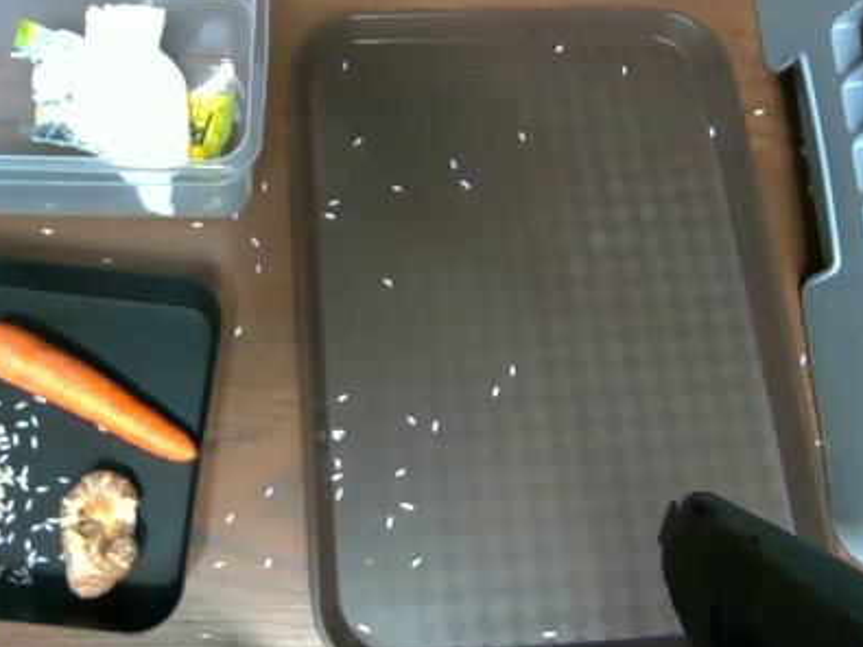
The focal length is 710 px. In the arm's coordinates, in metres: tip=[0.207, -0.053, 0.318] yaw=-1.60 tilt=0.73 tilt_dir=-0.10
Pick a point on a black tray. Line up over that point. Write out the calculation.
Black tray: pixel (173, 523)
Going straight down, the gripper lands at: (290, 491)
Error right in the image ≈ -0.066 m
Error up in the image ≈ -0.018 m
Image right, in the arm's axes = (cos(yaw), sin(yaw)) = (cos(-1.60), sin(-1.60)) = (-0.029, -1.000)
Image up, in the arm's axes = (-sin(yaw), cos(yaw)) = (1.000, -0.029)
Move = error right · image right + error up · image up = -0.066 · (-0.029, -1.000) + (-0.018) · (1.000, -0.029) = (-0.016, 0.067) m
New position = tip + move = (0.207, -0.053) + (-0.016, 0.067) = (0.191, 0.014) m
Distance to move = √((-0.016)² + 0.067²) = 0.069 m
Lined up before moving (within 0.02 m)? 0.069 ≥ 0.02, so no
